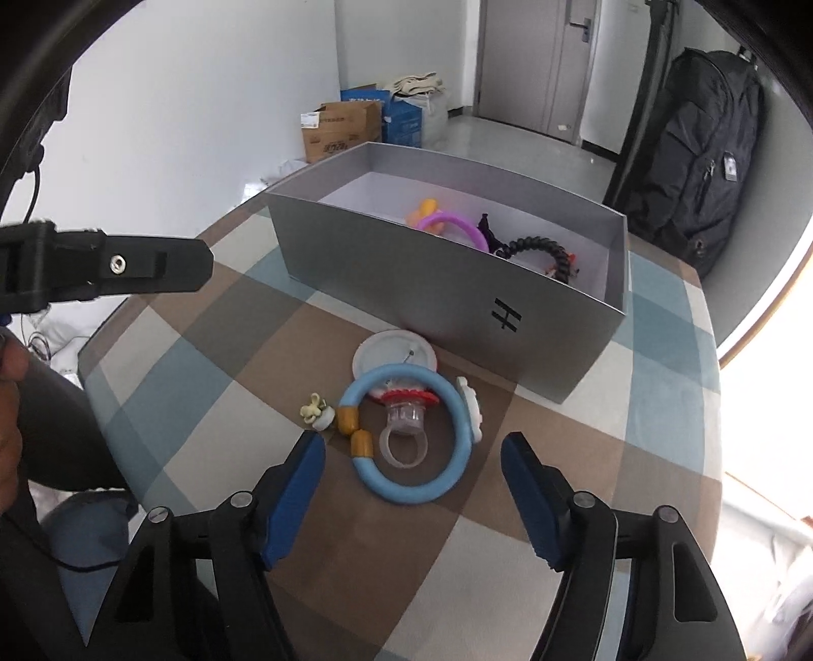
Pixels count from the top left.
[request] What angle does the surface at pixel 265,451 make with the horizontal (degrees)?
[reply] Roughly 0°.
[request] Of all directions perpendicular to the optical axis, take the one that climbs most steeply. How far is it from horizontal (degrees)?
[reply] Roughly 40°.
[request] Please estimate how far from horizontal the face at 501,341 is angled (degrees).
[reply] Roughly 89°.
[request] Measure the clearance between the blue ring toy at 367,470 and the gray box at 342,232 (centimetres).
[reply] Roughly 2.0 cm.
